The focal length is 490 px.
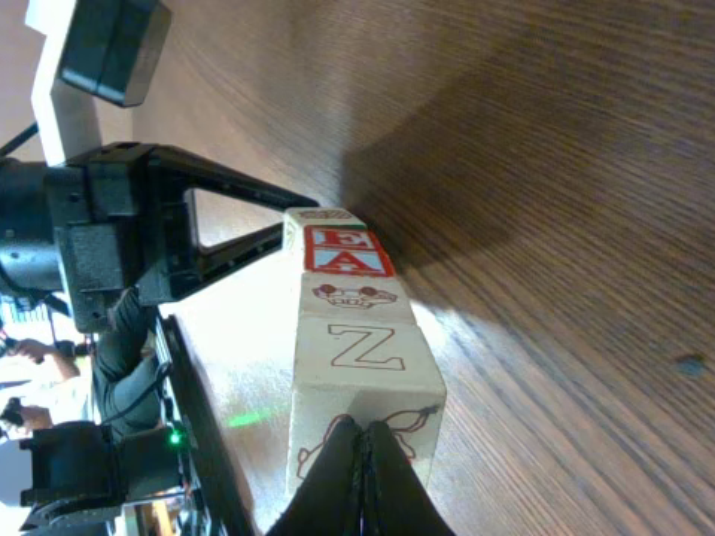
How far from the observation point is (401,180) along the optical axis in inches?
7.81

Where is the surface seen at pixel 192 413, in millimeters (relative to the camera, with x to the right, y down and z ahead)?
(-178, 157, 521)

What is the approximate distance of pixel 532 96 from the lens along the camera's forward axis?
14.1cm

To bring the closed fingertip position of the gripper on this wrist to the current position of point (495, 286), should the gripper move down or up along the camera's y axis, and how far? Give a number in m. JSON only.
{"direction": "up", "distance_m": 0.028}

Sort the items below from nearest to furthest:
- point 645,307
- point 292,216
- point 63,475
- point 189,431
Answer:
point 645,307 < point 292,216 < point 63,475 < point 189,431

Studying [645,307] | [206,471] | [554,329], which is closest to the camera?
[645,307]

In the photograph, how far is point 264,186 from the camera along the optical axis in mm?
224

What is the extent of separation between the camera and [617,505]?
12.8 centimetres

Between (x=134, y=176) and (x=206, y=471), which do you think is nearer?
(x=134, y=176)

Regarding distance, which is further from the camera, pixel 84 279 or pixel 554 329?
pixel 84 279

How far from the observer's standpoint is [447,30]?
16.9 cm

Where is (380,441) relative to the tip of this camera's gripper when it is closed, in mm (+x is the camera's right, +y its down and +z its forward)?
(4, -6, -14)

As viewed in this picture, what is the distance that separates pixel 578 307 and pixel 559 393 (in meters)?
0.027

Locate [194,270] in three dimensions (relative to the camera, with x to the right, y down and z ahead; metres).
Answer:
(-0.074, 0.001, 0.220)

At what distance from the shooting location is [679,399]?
0.369ft

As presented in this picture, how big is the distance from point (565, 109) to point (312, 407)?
0.344ft

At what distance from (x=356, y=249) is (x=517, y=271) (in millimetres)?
56

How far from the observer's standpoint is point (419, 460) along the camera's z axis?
0.097m

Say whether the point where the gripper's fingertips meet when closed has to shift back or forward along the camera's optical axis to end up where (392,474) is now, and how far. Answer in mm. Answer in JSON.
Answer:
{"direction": "back", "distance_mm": 26}

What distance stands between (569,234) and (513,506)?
0.305 feet

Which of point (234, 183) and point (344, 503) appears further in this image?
point (234, 183)

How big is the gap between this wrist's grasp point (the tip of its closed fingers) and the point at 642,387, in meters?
0.076

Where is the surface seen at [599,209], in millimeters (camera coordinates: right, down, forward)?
(64, -15, 126)

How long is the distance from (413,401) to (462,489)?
0.110 metres

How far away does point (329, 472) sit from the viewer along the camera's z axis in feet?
0.229

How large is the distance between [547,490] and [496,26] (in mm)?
145

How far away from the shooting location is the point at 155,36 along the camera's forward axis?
7.49 inches
